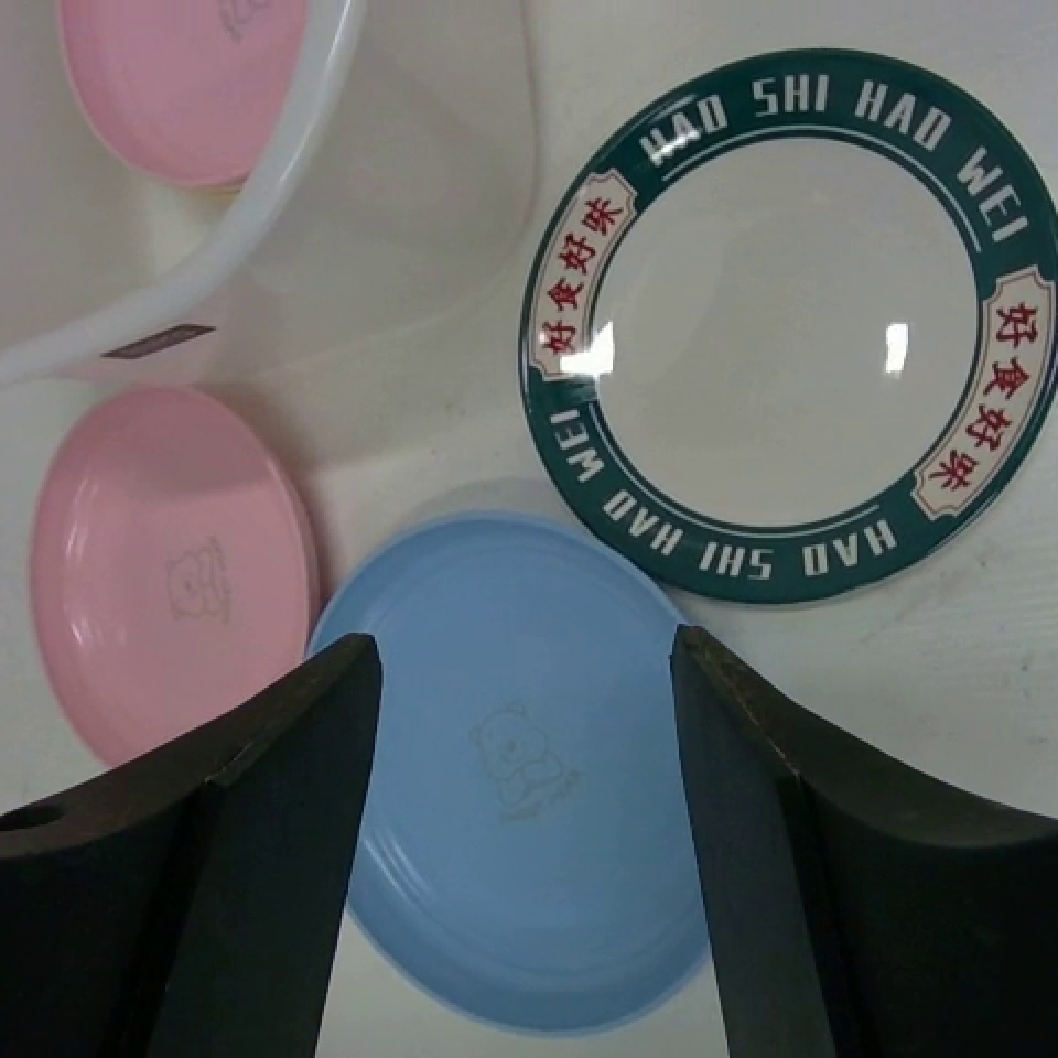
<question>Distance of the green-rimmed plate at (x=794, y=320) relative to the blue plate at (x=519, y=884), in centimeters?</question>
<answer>24.3 cm</answer>
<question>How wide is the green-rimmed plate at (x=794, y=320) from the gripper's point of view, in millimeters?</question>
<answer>181 mm</answer>
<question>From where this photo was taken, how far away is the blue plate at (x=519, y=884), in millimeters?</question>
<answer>353 mm</answer>
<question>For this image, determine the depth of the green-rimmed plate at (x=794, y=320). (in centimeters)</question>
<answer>29.6 cm</answer>
